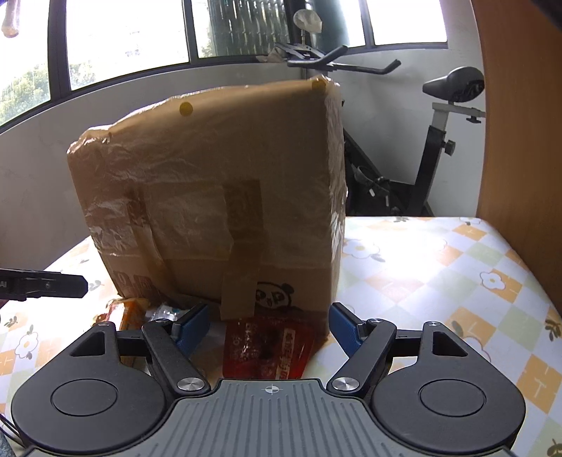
Based on this photo, what's the distance between point (213,84) and point (370,185) (centimeters)? Leave out the unit. Answer: 91.8
Distance from camera to point (418,101): does it exceed 46 centimeters? Reply YES or NO. Answer: YES
Is point (164,437) nearer to the point the photo was taken from than point (67,305)? Reply YES or NO. Answer: YES
Is it point (292,23) or point (370,185) that's closer to the camera? Answer: point (370,185)
Can you tell me which is farther away, point (213,84) or point (333,100)? Answer: point (213,84)
